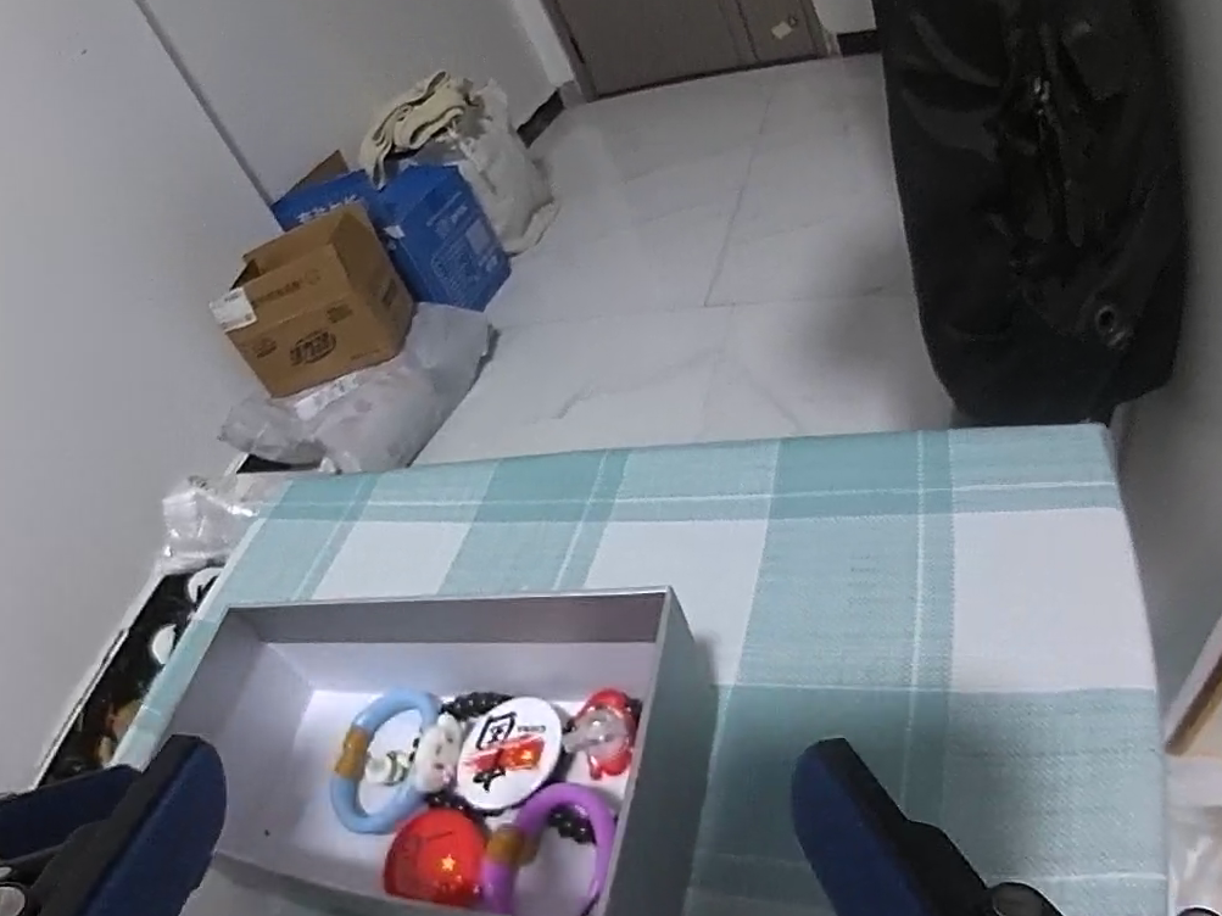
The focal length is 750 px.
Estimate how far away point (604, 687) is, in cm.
24.7
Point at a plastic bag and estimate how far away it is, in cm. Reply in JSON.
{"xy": [373, 418], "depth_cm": 112.1}
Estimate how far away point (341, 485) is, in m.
0.426
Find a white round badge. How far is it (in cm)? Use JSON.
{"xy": [508, 758], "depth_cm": 23.8}
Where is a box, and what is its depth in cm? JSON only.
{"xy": [319, 302], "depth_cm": 111.4}
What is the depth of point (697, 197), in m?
1.441
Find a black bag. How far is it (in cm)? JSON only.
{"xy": [1024, 60], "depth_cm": 21.9}
